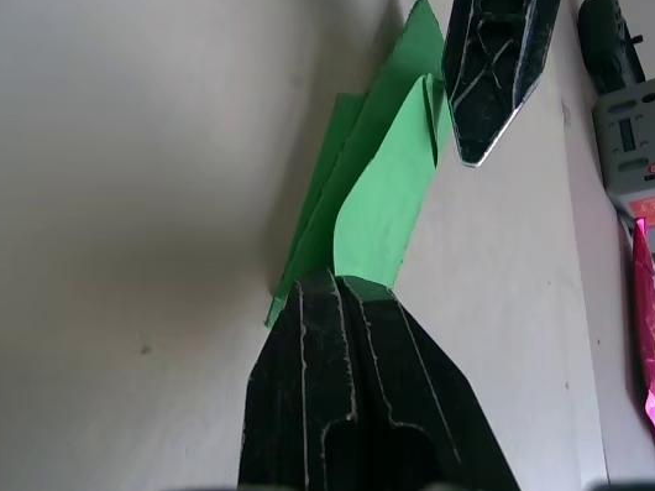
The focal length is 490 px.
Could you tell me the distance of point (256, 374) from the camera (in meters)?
0.076

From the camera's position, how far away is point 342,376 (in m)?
0.066

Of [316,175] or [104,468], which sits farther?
[316,175]

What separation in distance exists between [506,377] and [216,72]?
0.507ft

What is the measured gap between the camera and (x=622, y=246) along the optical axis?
0.444m

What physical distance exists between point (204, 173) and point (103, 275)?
3.0cm

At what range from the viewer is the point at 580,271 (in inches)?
12.20

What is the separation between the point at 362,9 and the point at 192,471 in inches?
5.62

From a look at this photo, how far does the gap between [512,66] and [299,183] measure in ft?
0.209

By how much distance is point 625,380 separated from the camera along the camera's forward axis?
0.356 metres

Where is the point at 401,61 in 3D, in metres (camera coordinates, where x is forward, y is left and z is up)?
(0.156, -0.024, 0.060)

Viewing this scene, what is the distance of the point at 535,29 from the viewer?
123 mm

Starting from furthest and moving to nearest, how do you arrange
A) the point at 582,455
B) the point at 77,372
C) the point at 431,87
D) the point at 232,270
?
the point at 582,455, the point at 431,87, the point at 232,270, the point at 77,372

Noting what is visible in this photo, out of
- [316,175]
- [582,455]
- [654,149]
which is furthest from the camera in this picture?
[654,149]

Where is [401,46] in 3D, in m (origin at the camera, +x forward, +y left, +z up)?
(0.158, -0.024, 0.066)

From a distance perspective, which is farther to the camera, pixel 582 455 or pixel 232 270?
pixel 582 455

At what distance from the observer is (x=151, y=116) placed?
0.087 meters

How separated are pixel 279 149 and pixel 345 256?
0.100ft

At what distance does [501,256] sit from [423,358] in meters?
0.153

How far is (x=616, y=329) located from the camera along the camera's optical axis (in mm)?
362

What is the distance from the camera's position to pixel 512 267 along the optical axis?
21.8cm

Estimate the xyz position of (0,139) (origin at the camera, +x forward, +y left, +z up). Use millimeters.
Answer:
(66, 47, 15)
